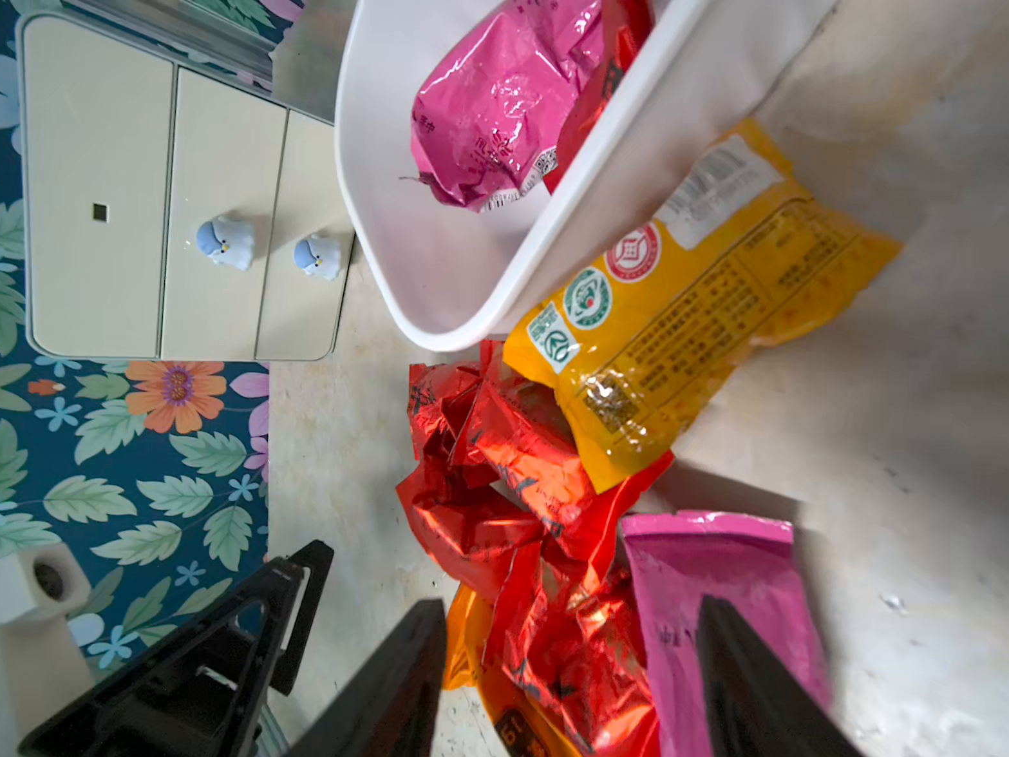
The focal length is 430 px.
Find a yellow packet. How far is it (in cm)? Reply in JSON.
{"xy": [746, 264], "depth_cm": 10.2}
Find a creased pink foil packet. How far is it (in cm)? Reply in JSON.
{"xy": [699, 554], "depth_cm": 13.6}
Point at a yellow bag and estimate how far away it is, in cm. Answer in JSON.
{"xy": [540, 747], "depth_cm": 16.3}
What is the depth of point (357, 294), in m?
0.332
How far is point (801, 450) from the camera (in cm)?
13.3
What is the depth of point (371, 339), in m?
0.318
